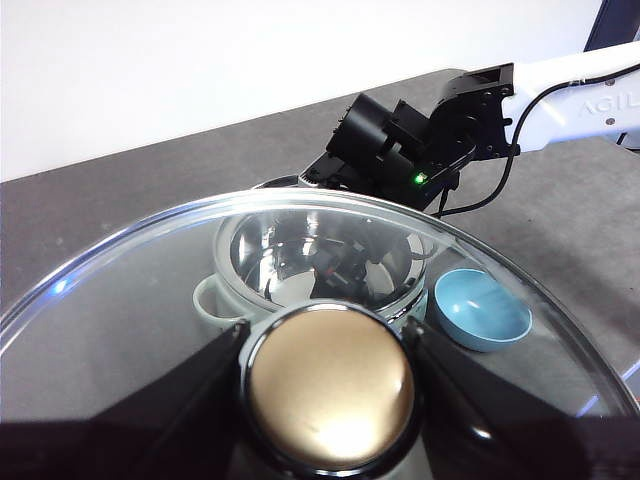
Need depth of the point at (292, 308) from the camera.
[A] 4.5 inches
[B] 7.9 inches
A
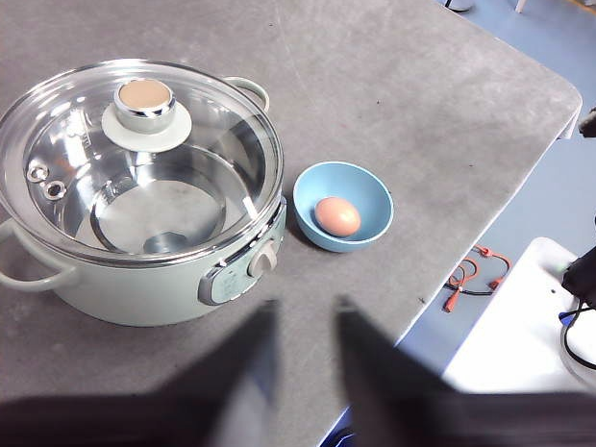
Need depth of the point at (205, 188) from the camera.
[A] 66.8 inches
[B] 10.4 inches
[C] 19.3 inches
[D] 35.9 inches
C
